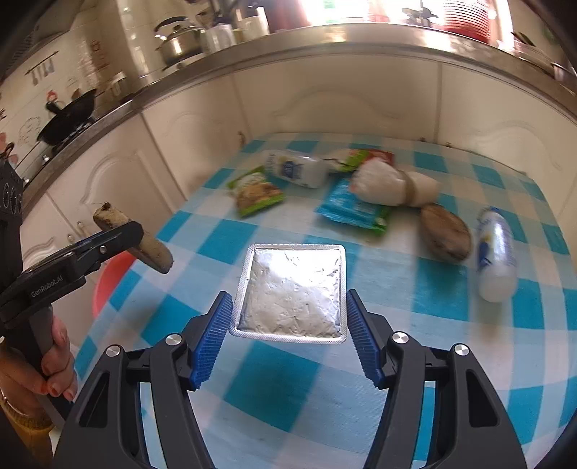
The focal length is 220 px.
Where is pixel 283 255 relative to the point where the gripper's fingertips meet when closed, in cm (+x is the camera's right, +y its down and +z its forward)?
(-0.5, -2.7, 0.5)

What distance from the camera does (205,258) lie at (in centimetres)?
22.7

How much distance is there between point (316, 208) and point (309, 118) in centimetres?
26.3

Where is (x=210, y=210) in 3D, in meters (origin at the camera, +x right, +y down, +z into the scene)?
(-0.107, -0.039, 0.287)

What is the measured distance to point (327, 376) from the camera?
0.429ft

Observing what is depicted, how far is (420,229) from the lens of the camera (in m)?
0.200

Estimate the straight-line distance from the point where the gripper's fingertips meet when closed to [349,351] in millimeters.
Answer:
61

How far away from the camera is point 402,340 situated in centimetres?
6.8

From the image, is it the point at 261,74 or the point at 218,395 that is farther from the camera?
the point at 261,74

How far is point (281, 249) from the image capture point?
138 mm

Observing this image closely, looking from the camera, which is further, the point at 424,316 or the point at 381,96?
the point at 381,96

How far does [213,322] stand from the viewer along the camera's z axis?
86mm

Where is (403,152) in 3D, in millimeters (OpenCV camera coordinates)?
(185, -142, 309)

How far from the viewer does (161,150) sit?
651 millimetres

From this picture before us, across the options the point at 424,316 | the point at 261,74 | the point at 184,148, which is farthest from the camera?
the point at 184,148

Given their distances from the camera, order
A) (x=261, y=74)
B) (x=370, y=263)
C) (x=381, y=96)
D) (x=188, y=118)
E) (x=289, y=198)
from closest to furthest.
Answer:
(x=370, y=263), (x=289, y=198), (x=381, y=96), (x=261, y=74), (x=188, y=118)

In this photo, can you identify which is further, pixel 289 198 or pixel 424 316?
pixel 289 198

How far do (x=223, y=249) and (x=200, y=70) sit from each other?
0.420 meters

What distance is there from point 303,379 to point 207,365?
86 mm

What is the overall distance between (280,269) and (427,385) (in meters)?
0.133

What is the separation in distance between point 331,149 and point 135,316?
36.6 centimetres

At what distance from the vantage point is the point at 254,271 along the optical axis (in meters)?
0.130

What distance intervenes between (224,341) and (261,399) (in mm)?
58

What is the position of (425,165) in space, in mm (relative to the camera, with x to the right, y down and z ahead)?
(204, -110, 276)

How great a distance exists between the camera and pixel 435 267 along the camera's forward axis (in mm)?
168

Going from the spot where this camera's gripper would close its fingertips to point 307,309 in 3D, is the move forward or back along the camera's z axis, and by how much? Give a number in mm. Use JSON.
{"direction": "back", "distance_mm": 18}

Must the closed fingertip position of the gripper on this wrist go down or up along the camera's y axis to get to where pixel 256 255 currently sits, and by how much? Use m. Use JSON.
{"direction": "up", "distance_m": 0.026}
